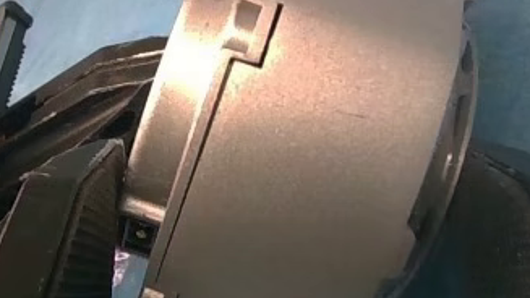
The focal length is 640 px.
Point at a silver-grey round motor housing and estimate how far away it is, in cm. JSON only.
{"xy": [300, 144], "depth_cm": 8.4}
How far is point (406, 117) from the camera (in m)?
0.083
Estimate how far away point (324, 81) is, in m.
0.084
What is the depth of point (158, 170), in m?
0.097
